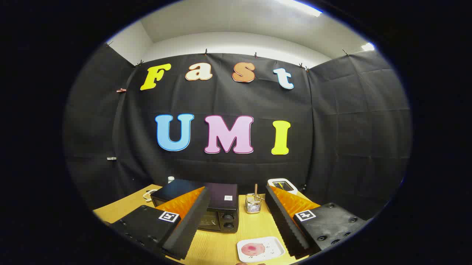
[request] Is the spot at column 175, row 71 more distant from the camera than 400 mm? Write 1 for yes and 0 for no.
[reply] 1
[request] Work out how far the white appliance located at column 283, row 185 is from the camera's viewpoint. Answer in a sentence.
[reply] The scene depth at the white appliance located at column 283, row 185 is 568 mm.
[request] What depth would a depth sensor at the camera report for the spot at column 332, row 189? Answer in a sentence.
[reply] From the viewpoint of this photo, the spot at column 332, row 189 is 682 mm away.
